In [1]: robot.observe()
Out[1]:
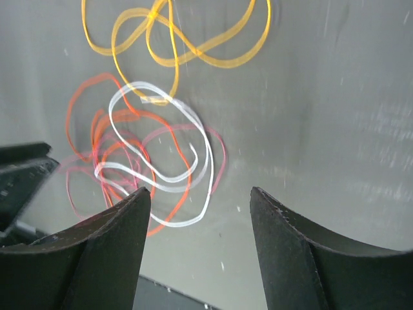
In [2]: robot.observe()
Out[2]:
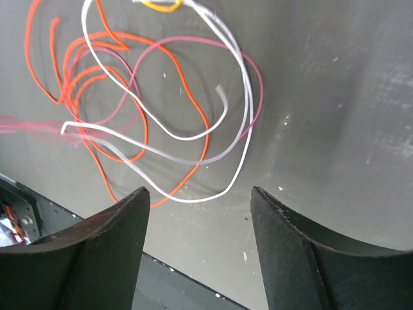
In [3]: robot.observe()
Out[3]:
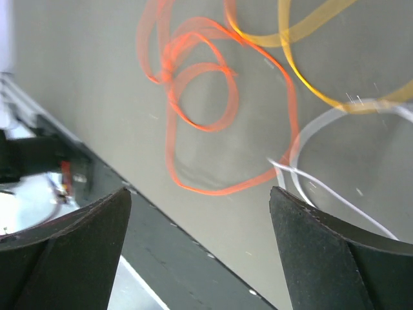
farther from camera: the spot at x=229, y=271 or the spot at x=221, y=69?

the spot at x=229, y=271

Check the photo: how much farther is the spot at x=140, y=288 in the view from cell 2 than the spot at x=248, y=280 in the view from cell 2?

8.6 centimetres

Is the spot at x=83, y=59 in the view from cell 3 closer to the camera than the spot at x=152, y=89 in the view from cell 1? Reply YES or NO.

NO

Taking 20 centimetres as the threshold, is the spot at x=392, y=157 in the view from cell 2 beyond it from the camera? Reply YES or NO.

NO

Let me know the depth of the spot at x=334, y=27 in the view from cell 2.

12.2 centimetres

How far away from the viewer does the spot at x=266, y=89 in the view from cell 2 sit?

14.9 centimetres

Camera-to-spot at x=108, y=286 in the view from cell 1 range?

8.2 centimetres

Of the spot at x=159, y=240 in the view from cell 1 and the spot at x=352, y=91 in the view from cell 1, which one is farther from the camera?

the spot at x=159, y=240 in the view from cell 1

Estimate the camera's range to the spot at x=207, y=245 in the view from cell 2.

22.3 centimetres

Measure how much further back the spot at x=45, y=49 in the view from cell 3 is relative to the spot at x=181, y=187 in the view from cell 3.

14.3 centimetres

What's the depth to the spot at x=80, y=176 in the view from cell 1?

35.2 centimetres

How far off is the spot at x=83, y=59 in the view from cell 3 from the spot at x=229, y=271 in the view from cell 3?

33.2 centimetres

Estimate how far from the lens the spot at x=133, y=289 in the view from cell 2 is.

11.4 centimetres

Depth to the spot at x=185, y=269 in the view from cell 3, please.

29.0 centimetres

